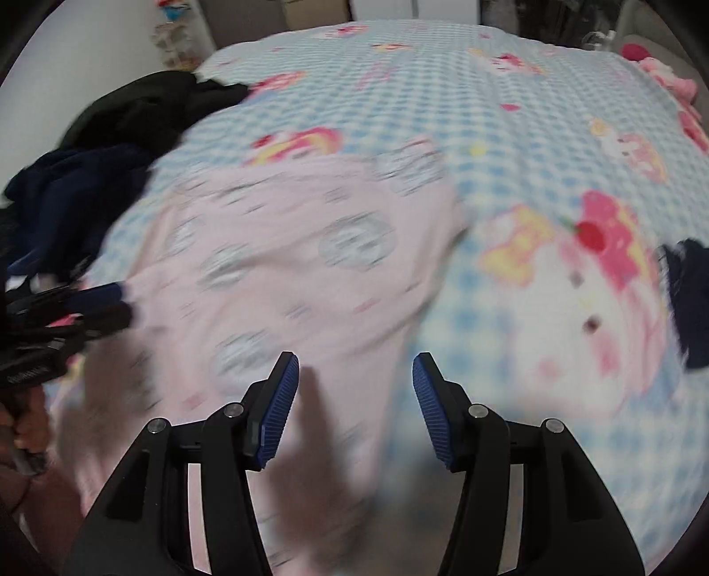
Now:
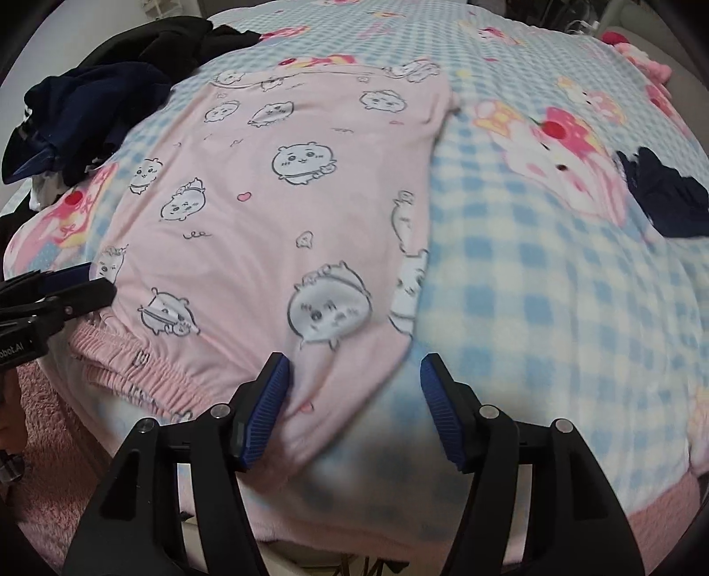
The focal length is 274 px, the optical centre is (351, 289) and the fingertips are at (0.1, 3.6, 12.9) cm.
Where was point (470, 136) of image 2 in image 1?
[474, 290]
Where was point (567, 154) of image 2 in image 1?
[603, 290]
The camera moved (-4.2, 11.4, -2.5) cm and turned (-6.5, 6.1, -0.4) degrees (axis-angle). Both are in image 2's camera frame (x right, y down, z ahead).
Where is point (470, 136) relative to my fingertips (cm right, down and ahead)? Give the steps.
In image 1: (474, 290)
Lens distortion: too large to triangulate
Estimated depth ~ 18.1 cm
Right of the camera ~ 9.6 cm
Down from the camera ~ -12.4 cm
From the fingertips = (right, down, depth) - fingertips = (9.6, -12.4, 18.1) - (0.1, 3.6, 12.9) = (9.5, -16.0, 5.2) cm
Between the fingers? no
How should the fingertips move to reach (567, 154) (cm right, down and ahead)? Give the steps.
In image 1: (603, 290)
Lens distortion: too large to triangulate
Estimated depth ~ 17.5 cm
Right of the camera ~ 20.7 cm
Down from the camera ~ -12.9 cm
From the fingertips = (right, down, depth) - fingertips = (20.7, -12.9, 17.5) - (0.1, 3.6, 12.9) = (20.6, -16.5, 4.6) cm
Between the fingers? no
